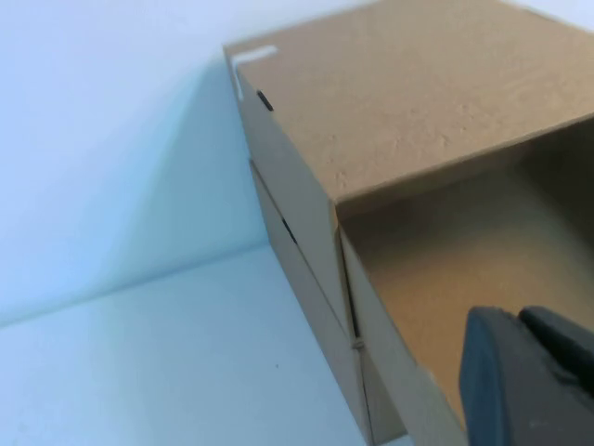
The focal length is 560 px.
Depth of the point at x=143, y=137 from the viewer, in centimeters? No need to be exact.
60 cm

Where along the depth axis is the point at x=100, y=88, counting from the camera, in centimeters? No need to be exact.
56 cm

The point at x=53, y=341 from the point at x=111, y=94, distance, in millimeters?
298 mm

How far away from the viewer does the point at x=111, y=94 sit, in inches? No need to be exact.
22 in

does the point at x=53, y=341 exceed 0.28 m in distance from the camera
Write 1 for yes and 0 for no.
1

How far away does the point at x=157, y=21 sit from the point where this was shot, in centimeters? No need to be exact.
54 cm

